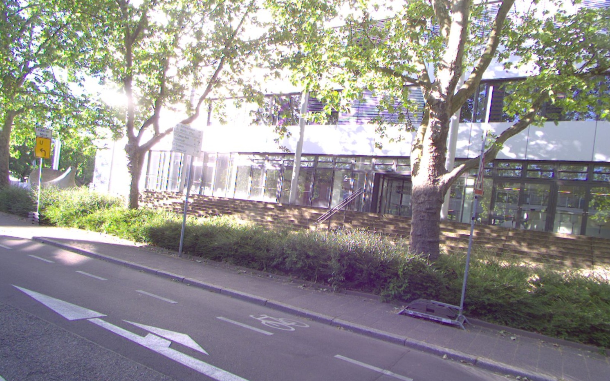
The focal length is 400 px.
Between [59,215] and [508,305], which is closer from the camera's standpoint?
[508,305]

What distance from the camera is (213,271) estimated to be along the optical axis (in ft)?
31.8

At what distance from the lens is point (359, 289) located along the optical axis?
8.71m

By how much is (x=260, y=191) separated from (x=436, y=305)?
2334 cm

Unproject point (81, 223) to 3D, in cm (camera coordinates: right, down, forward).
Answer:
(-791, 113, 1414)

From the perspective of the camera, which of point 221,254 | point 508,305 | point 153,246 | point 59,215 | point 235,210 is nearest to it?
point 508,305

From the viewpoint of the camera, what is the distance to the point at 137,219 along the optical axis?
13.4 m

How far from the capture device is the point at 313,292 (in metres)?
8.48

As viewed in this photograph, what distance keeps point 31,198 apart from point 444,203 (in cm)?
1536

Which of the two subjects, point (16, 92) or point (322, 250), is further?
point (16, 92)

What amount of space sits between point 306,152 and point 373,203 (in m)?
5.24

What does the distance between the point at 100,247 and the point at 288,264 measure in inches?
233

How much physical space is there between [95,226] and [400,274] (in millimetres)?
10797

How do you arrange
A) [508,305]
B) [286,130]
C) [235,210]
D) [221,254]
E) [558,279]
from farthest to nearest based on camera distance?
[235,210]
[286,130]
[221,254]
[558,279]
[508,305]

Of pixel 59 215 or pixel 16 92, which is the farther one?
pixel 16 92

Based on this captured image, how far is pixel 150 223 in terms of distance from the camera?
1259 centimetres

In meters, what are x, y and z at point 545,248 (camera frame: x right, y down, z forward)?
(8.09, 1.89, 13.57)

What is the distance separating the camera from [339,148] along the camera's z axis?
23784 mm

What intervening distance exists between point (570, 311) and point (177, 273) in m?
7.71

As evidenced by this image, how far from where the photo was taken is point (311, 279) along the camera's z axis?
30.4 ft

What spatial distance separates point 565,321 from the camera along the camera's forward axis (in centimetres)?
675

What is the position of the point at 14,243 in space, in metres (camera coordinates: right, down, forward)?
(-7.71, 1.37, 10.57)

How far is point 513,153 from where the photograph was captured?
750 inches
